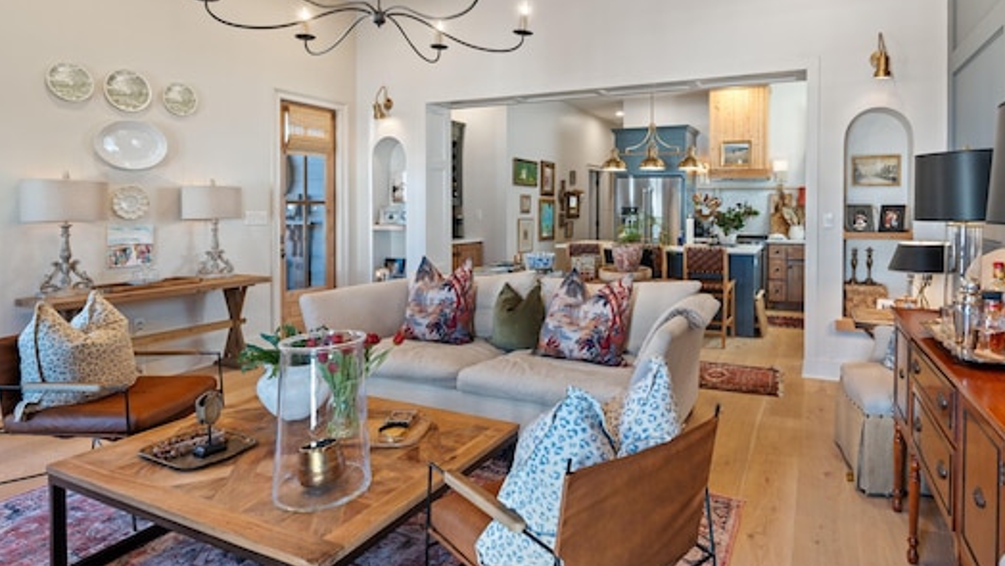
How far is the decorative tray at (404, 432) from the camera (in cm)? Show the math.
Endpoints: (370, 429), (430, 427)
Real span ≈ 22.7 cm
Span in pixels = √((430 − 370)² + (429 − 427)²) = 60 px
Focal length ≈ 580 px
Depth = focal length × real span / span in pixels = 580 × 22.7 / 60 = 219.4 cm
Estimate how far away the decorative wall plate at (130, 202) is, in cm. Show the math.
Endpoints: (110, 202), (150, 202)
Real span ≈ 29.8 cm
Span in pixels = 150 − 110 = 40 px
Depth = focal length × real span / span in pixels = 580 × 29.8 / 40 = 432.1 cm
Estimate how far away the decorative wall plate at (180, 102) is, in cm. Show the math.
Endpoints: (161, 100), (198, 100)
Real span ≈ 29.4 cm
Span in pixels = 198 − 161 = 37 px
Depth = focal length × real span / span in pixels = 580 × 29.4 / 37 = 460.9 cm
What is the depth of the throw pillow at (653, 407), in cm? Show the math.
Endpoints: (649, 358), (648, 448)
Real span ≈ 22.0 cm
Span in pixels = √((649 − 648)² + (448 − 358)²) = 90 px
Depth = focal length × real span / span in pixels = 580 × 22.0 / 90 = 141.8 cm
